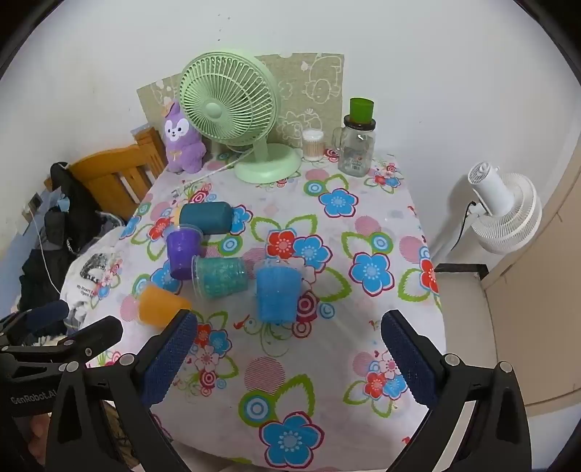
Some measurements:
Operator: Before I do anything, I need to know how wide the small blue plastic cup at (279, 281) is. Reply in plain English.
Robot: Just about 0.060 meters.
Operator: Camera-to-small blue plastic cup at (279, 281) range? Reply in plain English.
Robot: It's 0.295 meters away.
Operator: Which is the far one, the purple plastic cup at (184, 241) or the orange plastic cup at (160, 305)? Reply in plain English.
Robot: I'd go with the purple plastic cup.
